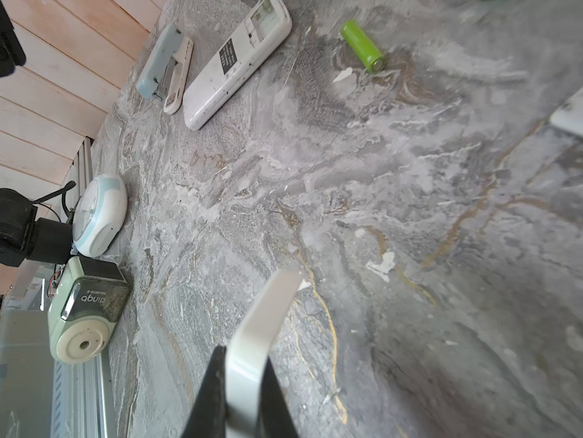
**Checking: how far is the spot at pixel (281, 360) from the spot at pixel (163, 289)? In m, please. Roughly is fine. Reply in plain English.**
Straight-line distance, the spot at pixel (281, 360) to the spot at pixel (163, 289): 0.14 meters.

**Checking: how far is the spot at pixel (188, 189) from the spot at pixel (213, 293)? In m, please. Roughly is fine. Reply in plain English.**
Straight-line distance, the spot at pixel (188, 189) to the spot at pixel (213, 293): 0.11 meters.

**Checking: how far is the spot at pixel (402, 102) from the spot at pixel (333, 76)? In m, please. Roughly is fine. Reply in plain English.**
Straight-line distance, the spot at pixel (402, 102) to the spot at pixel (333, 76): 0.05 meters.

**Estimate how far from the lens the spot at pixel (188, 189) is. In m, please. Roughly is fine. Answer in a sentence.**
In camera coordinates, the spot at pixel (188, 189) has a depth of 0.25 meters.

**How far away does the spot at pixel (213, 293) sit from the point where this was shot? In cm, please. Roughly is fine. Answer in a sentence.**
The depth of the spot at pixel (213, 293) is 20 centimeters.

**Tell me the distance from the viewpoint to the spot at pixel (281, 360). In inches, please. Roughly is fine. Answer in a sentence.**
In camera coordinates, the spot at pixel (281, 360) has a depth of 6 inches.

